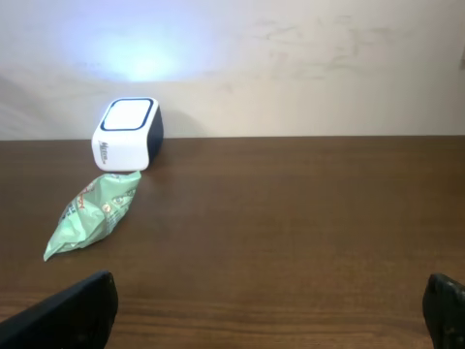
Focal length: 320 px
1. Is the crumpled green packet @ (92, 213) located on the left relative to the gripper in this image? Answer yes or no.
Yes
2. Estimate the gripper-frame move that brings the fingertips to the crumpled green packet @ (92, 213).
19.9 cm left, then 11.6 cm down, then 22.7 cm forward
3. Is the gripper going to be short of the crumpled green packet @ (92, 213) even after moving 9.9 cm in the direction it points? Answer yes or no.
Yes
